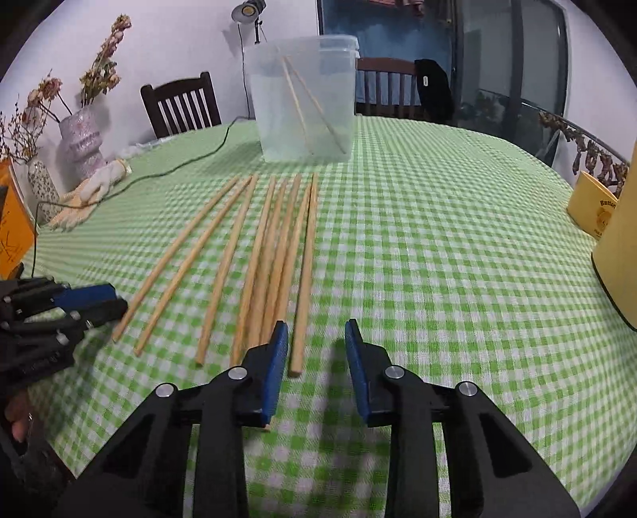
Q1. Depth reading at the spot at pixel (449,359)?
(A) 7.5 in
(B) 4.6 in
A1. (B)

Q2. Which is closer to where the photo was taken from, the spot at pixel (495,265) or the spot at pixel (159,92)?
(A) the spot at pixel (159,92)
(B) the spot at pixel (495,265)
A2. (B)

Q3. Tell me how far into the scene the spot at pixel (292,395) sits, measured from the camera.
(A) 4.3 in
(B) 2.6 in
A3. (A)

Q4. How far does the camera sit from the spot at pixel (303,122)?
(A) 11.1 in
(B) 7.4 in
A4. (A)

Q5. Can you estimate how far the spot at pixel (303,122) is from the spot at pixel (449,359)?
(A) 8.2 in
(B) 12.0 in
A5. (B)

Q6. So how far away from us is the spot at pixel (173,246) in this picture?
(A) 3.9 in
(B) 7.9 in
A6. (B)

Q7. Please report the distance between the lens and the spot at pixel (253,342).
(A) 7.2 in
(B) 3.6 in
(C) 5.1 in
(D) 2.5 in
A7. (C)

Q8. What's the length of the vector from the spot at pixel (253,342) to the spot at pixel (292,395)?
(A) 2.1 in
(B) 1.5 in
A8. (B)

